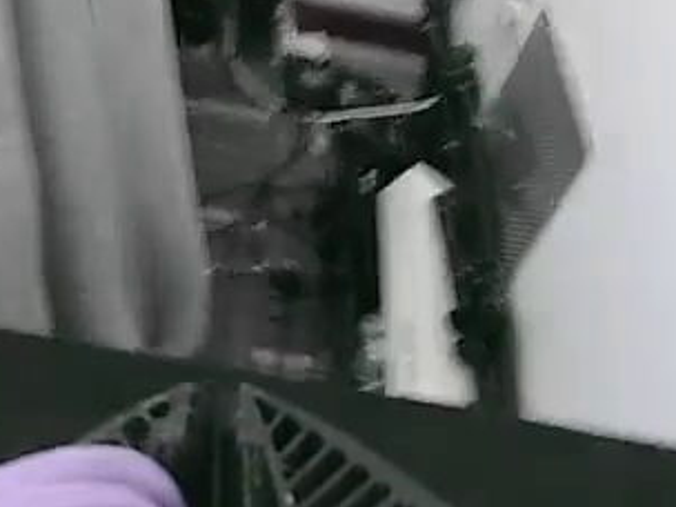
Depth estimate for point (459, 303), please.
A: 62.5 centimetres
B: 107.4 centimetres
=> B
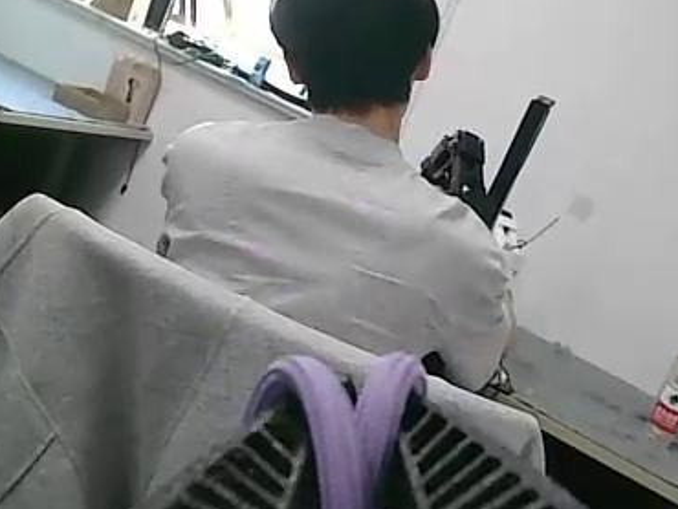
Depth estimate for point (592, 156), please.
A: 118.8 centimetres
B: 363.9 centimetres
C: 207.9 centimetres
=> C
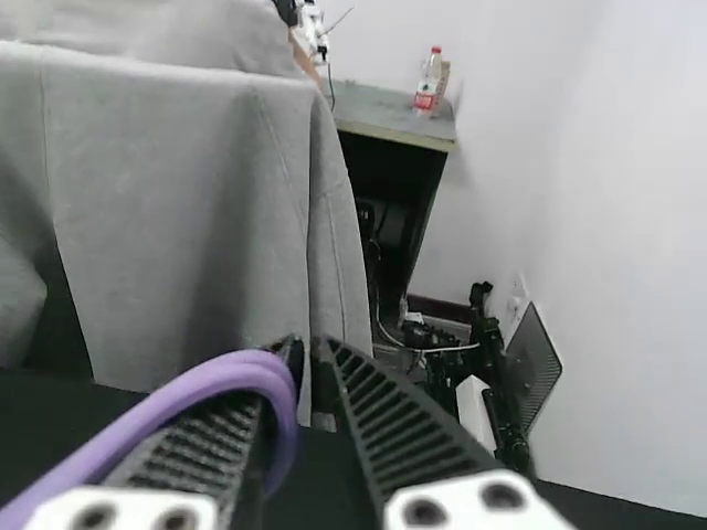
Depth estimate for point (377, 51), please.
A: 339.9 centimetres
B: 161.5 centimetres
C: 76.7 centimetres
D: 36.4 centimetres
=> B
